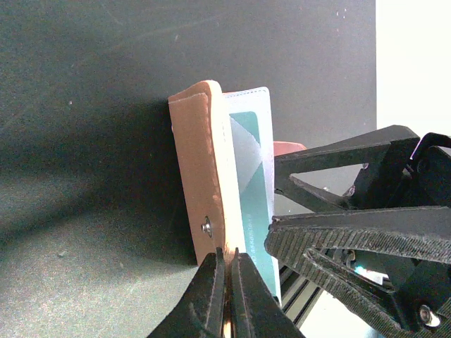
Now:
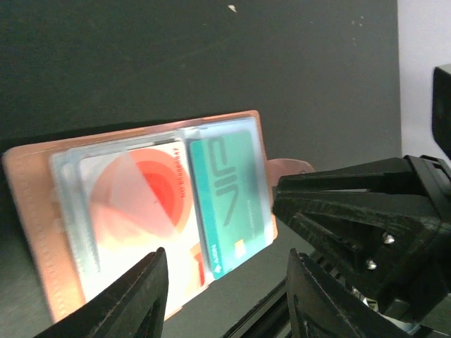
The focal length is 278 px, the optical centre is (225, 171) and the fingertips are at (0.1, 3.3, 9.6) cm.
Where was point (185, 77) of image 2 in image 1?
[180, 49]
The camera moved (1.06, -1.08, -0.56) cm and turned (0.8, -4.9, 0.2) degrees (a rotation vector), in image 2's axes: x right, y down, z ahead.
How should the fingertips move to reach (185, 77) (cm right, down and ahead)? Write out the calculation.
Match in image 1: (180, 49)
Lens distortion: small
Corrected for the turn = (180, 49) rotated by (-0.8, 4.9, -0.2) degrees = (204, 55)
Parallax in y = 55 - 77 = -22 px
Pixels from centre = 55 - 171 = -116 px
Depth = (focal length * move down - pixels from centre * move ahead) / parallax = (278 * (-1.08) - (-116) * (-0.56)) / (-22) = (-300.24 - 64.96) / (-22) = -365.2 / (-22) = 16.6 cm
Right of the camera = (x - centre x) * depth / focal length = (185 - 225) * 16.6 / 278 = -2.4 cm
Down from the camera = (y - centre y) * depth / focal length = (77 - 171) * 16.6 / 278 = -5.6 cm
From the fingertips = (right, down, depth) - fingertips = (-2.4, -5.6, 16.6) - (0.1, 3.3, 9.6) = (-2.5, -8.9, 7.0) cm
Between the fingers? no
